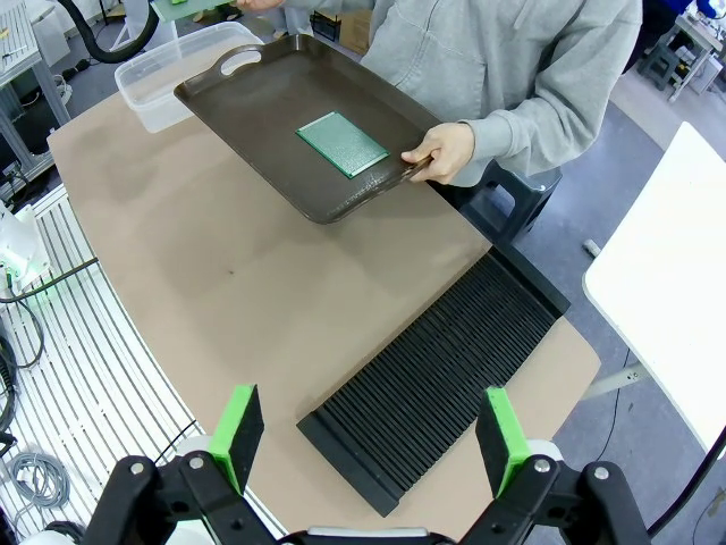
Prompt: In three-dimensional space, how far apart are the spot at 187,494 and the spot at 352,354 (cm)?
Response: 55

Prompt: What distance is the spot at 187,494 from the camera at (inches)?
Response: 3

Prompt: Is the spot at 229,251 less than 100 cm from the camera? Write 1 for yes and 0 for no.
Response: 1

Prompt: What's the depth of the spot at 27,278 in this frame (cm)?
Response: 71

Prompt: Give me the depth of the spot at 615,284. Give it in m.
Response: 0.75

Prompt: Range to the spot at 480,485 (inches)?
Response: 22

